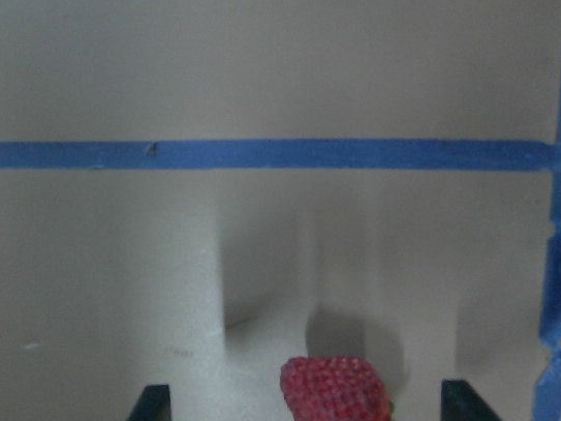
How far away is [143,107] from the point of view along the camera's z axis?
167 mm

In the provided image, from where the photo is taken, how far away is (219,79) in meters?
0.16

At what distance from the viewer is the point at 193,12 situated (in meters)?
0.16

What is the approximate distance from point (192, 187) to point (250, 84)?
41 mm

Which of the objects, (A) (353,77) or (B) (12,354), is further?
(B) (12,354)

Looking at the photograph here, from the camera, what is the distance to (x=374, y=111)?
0.16m

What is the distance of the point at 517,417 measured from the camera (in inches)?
6.41

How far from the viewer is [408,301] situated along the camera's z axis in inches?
6.42

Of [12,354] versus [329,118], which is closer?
[329,118]

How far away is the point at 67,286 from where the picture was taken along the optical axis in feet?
0.58

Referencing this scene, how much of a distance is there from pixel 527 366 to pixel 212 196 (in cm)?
12.1

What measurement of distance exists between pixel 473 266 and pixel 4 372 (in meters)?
0.18

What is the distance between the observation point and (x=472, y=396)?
0.440 ft

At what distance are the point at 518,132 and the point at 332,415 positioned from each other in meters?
0.11

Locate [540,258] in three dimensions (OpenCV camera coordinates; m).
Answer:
(0.084, 0.015, 0.157)

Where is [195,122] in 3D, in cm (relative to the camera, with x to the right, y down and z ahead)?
(-2.9, -3.0, 16.5)

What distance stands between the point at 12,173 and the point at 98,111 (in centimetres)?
4.1

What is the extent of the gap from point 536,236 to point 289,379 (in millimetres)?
94

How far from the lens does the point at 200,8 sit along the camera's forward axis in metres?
0.16

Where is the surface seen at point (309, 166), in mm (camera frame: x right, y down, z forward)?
(10, -15, 162)
